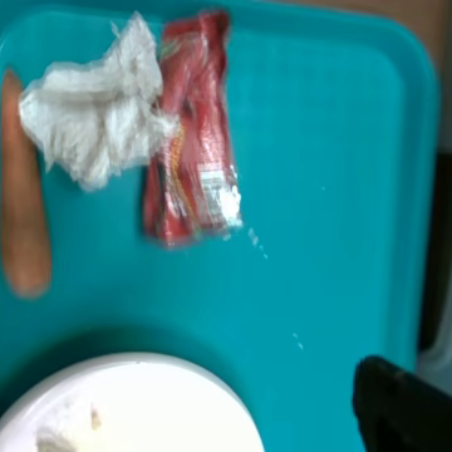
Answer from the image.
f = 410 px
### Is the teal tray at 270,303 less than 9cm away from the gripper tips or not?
no

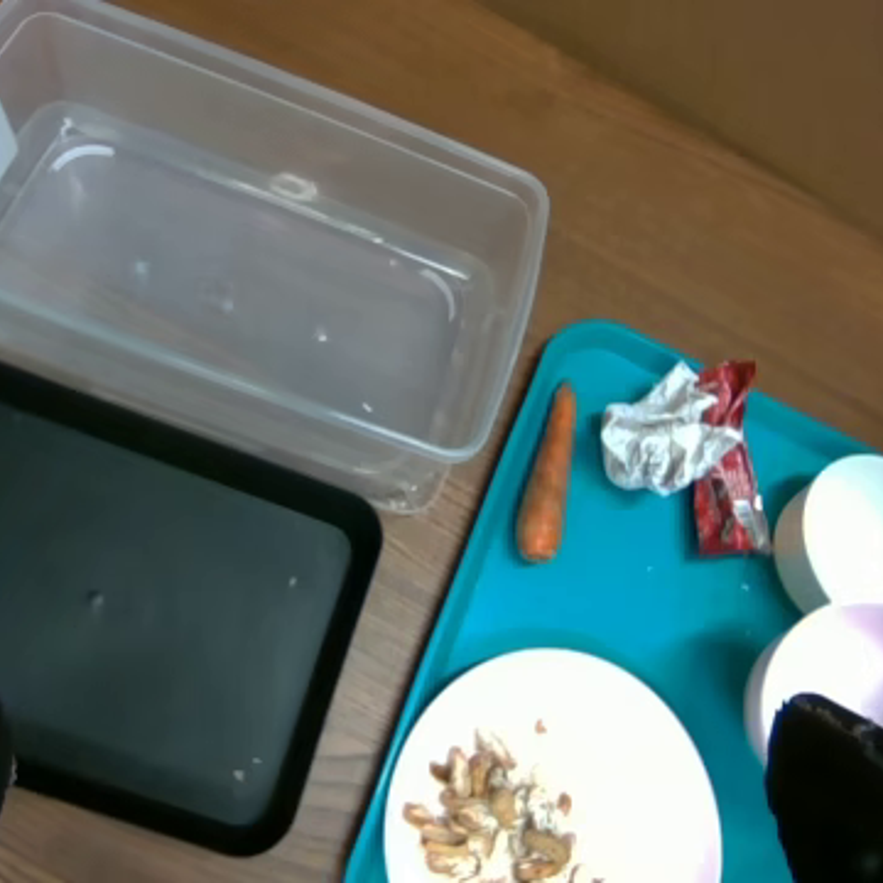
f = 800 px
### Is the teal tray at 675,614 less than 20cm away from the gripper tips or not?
no

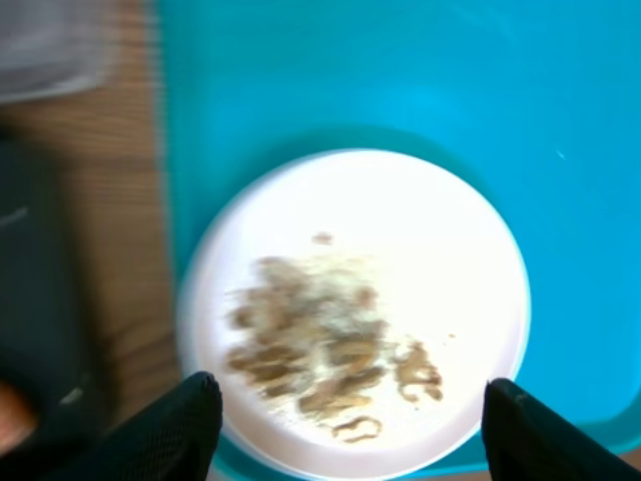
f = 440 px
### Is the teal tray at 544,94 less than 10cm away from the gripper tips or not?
no

